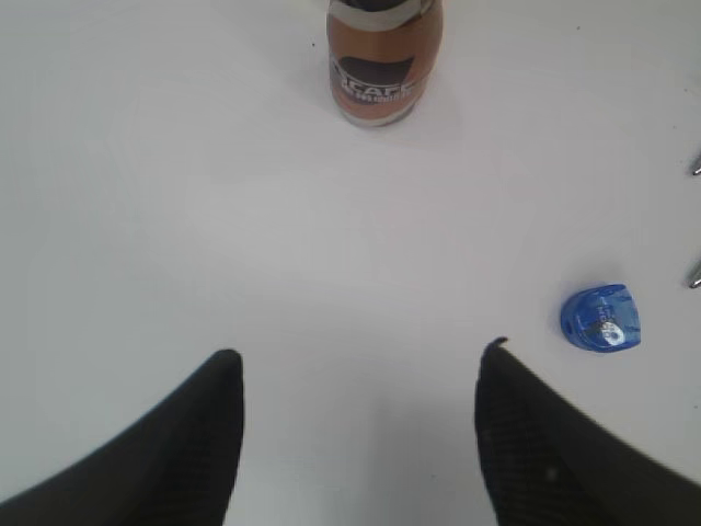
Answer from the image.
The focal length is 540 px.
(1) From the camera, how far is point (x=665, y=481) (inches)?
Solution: ~2.8 inches.
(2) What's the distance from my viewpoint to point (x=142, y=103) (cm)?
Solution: ~33.6 centimeters.
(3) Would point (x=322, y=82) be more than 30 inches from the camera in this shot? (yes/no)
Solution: No.
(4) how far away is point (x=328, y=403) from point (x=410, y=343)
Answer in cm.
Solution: ~6.0 centimeters.
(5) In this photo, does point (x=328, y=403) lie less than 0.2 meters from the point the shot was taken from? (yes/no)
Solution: No.
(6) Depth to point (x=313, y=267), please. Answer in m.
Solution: ~0.326 meters.
